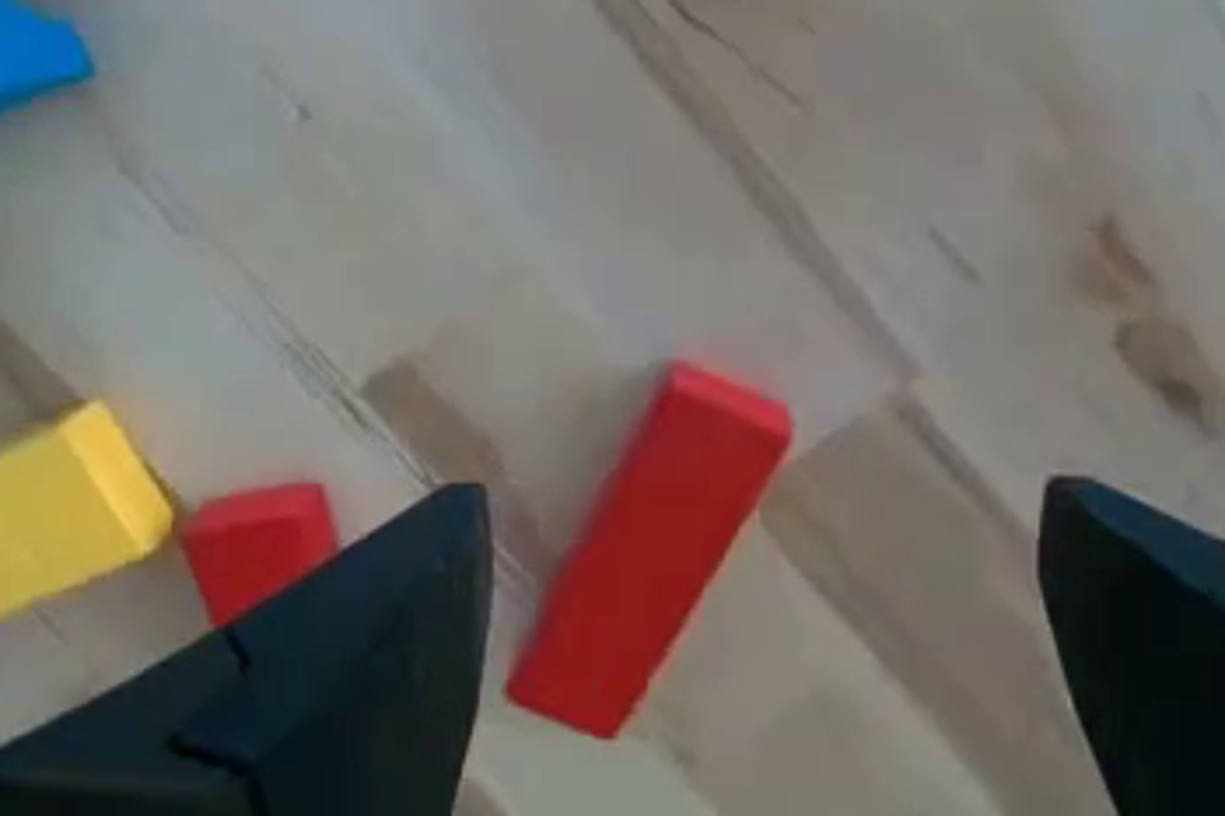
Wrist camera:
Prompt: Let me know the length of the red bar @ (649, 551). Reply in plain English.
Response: About 7.9 cm.

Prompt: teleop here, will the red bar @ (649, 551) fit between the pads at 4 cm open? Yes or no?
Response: Yes.

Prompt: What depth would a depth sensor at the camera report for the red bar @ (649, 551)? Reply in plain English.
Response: 21.6 cm.

